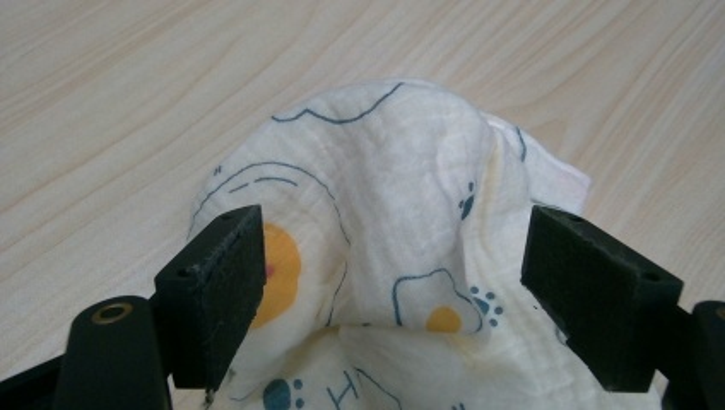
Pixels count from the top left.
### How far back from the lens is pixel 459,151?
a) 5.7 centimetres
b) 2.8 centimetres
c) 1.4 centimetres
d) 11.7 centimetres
d)

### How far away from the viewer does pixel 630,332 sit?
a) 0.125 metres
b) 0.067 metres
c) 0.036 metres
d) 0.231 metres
b)

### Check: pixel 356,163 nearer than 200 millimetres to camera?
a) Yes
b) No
a)

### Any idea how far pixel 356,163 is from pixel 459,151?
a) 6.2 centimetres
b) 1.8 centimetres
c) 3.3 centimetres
c)

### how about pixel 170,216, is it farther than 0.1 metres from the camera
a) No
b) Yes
b)

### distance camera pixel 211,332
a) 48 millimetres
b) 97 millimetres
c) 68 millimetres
c)

